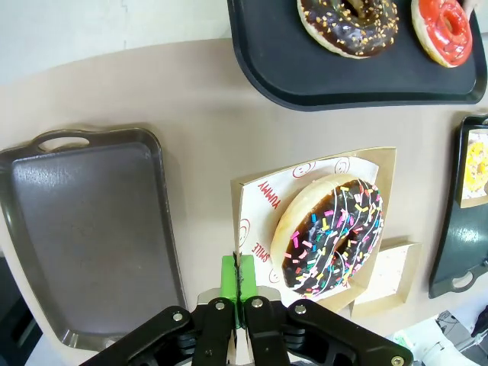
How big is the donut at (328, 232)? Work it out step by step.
Physical size: about 8.0 cm
Edge pixels: (293, 290), (358, 179)
Apparent size = sqrt((358 - 293)^2 + (290 - 179)^2) = 129 px
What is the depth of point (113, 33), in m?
0.297
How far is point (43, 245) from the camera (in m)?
0.362
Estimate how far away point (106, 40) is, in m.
0.298
